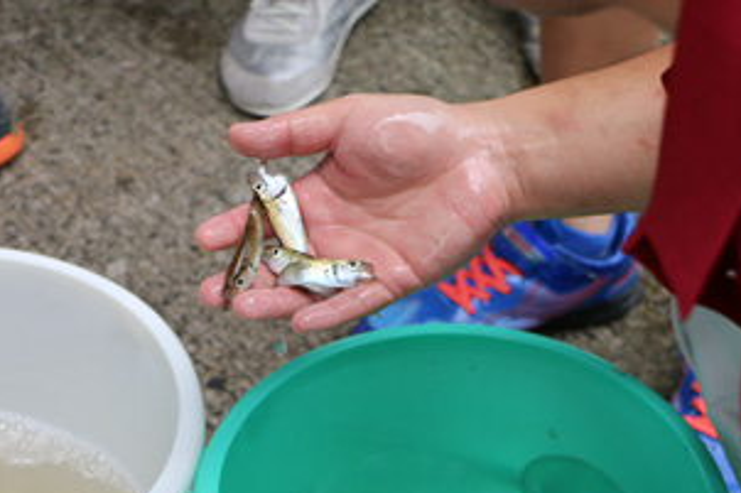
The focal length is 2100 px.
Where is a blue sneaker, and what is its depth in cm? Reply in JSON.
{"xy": [531, 283], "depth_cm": 138.5}
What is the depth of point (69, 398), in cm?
116.8
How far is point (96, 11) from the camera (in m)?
1.67
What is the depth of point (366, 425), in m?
1.14
